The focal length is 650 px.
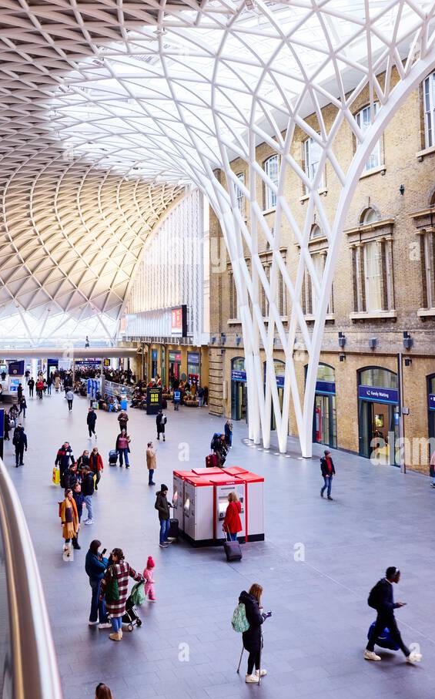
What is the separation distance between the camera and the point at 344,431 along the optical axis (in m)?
30.4

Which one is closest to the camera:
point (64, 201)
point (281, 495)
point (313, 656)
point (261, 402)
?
point (313, 656)

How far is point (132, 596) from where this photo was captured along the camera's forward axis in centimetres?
1158

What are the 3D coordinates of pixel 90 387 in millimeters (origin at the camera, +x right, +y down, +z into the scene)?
(-10171, 2951, 52290)

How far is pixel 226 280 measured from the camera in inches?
1769

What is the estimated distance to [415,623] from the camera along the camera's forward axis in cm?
1175

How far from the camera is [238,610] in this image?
10114mm

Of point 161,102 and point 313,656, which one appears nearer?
point 313,656

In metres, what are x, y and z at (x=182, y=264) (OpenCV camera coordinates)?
(-3.28, -7.84, 59.69)

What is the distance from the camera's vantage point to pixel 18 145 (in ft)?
139

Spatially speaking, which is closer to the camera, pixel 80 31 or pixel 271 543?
pixel 271 543

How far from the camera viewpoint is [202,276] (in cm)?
5249

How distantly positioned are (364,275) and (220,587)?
61.1 ft

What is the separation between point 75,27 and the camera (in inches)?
884

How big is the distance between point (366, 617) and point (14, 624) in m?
10.6

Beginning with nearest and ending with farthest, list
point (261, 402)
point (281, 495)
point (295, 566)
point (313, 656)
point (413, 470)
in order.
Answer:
point (313, 656)
point (295, 566)
point (281, 495)
point (413, 470)
point (261, 402)

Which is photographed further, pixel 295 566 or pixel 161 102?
pixel 161 102

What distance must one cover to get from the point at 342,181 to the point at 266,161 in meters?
13.6

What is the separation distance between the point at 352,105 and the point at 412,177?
19.4 feet

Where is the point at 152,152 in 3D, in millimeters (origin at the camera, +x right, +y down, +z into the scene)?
(-4585, -13998, 45177)

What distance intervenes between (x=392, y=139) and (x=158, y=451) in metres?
16.4

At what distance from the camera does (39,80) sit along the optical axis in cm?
2836

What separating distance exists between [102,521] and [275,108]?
837 inches
